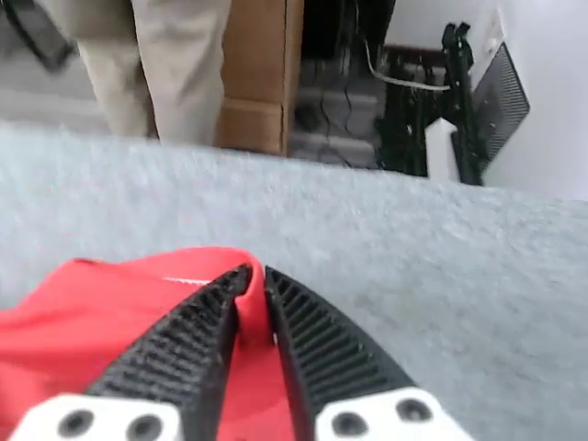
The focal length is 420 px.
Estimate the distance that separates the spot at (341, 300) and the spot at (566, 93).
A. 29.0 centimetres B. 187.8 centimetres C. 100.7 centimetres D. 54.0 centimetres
D. 54.0 centimetres
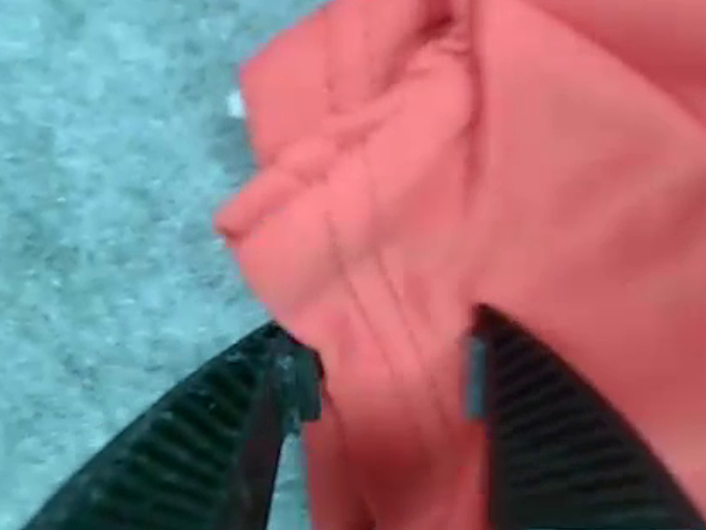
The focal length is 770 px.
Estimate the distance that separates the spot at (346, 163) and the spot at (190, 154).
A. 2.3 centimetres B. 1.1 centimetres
A. 2.3 centimetres
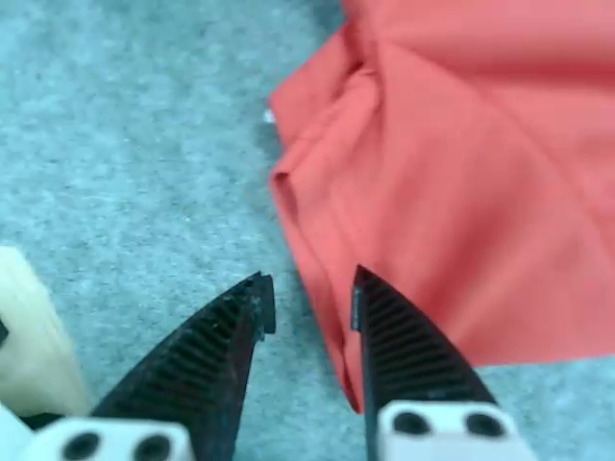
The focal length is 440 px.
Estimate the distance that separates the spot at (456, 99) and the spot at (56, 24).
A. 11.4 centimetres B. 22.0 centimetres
A. 11.4 centimetres
